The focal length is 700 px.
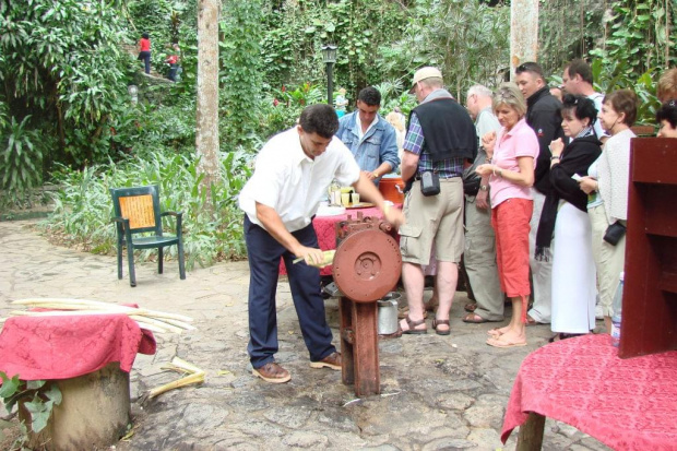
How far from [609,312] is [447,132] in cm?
172

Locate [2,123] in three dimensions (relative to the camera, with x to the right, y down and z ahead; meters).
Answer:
(-5.66, -1.71, 11.77)

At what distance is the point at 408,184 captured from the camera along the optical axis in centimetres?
546

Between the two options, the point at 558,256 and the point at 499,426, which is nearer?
the point at 499,426

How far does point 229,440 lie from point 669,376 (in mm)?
2439

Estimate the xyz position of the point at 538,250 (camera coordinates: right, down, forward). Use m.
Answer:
(1.49, 0.19, 5.18)

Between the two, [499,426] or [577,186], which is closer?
[499,426]

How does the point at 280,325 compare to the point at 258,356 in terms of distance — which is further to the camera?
the point at 280,325

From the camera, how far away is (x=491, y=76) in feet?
51.1

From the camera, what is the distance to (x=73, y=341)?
3.43 meters

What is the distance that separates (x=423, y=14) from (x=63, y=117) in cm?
802

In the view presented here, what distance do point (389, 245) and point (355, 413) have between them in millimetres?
990

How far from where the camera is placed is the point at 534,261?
5.48 meters

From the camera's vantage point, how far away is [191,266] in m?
7.93

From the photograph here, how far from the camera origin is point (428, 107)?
5.24 m

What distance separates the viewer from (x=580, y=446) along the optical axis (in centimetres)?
353

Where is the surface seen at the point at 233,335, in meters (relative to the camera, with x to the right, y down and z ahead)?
(-0.84, 0.87, 5.54)

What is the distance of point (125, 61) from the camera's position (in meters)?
16.0

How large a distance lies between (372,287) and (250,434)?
3.47 ft

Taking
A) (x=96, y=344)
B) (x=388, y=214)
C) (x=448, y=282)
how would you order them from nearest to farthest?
(x=96, y=344)
(x=388, y=214)
(x=448, y=282)

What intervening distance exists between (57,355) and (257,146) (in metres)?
9.78

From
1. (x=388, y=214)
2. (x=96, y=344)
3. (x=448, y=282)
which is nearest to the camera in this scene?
(x=96, y=344)

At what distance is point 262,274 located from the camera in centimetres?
441
